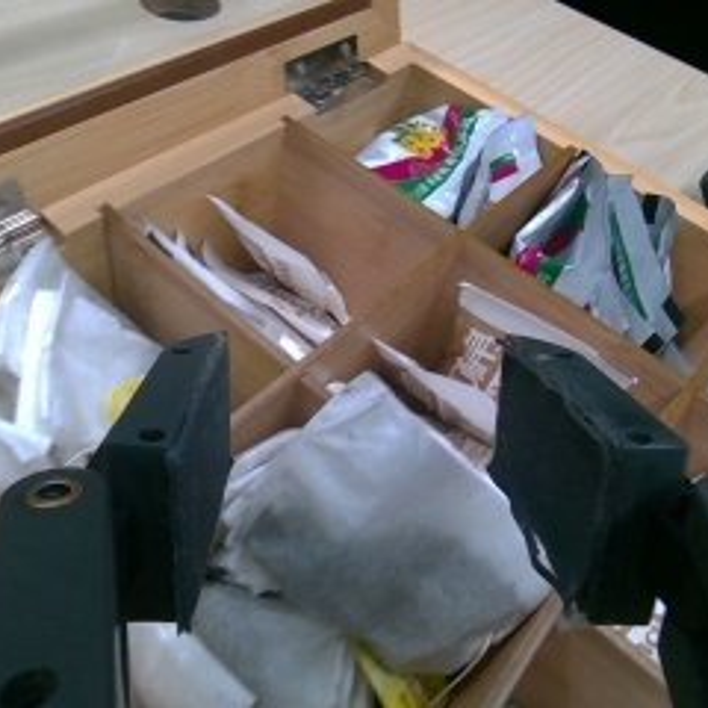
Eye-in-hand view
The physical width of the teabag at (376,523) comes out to 54 millimetres.
